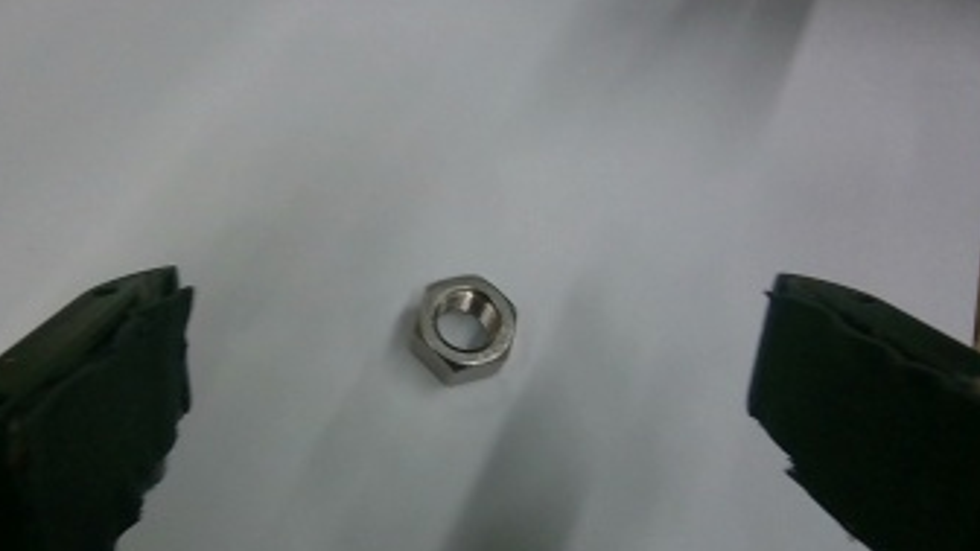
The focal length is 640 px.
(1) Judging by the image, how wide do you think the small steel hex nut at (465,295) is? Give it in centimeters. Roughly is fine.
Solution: 2 cm
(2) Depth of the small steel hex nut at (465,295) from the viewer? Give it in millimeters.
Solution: 146 mm
